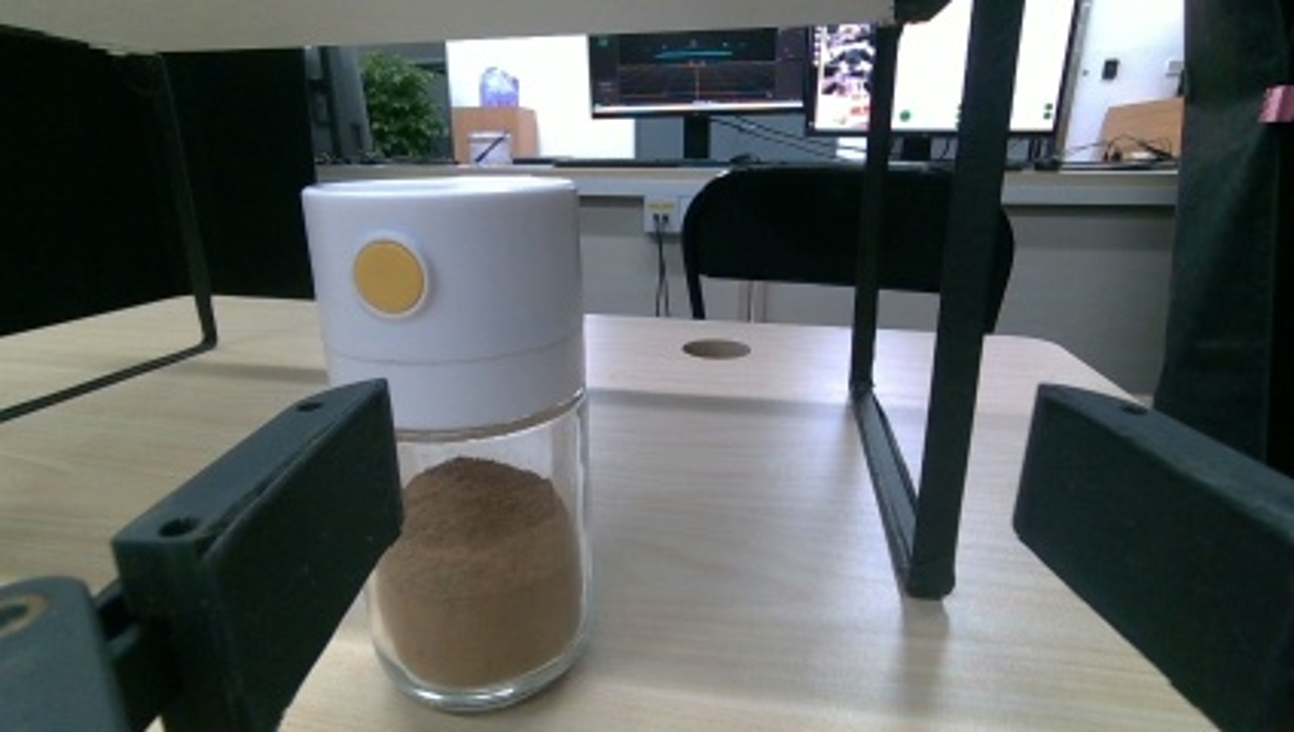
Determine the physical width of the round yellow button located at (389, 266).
About 0.5 inches.

